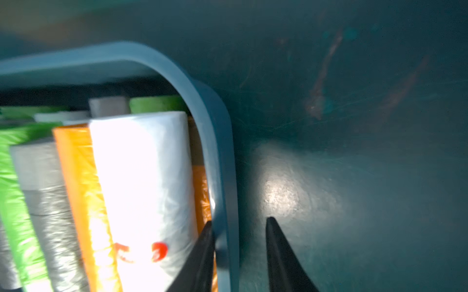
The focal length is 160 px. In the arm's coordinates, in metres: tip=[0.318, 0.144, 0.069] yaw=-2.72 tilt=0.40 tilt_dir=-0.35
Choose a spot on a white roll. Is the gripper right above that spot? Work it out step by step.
White roll: pixel (140, 144)
Spot straight below the gripper: (241, 234)
Offset right in the image ≈ -0.044 m
Offset up in the image ≈ 0.051 m
Image right, in the arm's axes = (cos(yaw), sin(yaw)) = (cos(-2.72), sin(-2.72)) = (-0.912, -0.409)
Image up, in the arm's axes = (-sin(yaw), cos(yaw)) = (0.409, -0.912)
Move = offset right × image right + offset up × image up = -0.044 × (-0.912, -0.409) + 0.051 × (0.409, -0.912) = (0.061, -0.029) m
Goal = tip + move = (0.318, 0.144) + (0.061, -0.029) = (0.379, 0.115) m
Length of the move = √(0.061² + (-0.029)²) = 0.068 m
Lined up (within 0.02 m)? 0.068 ≥ 0.02, so no
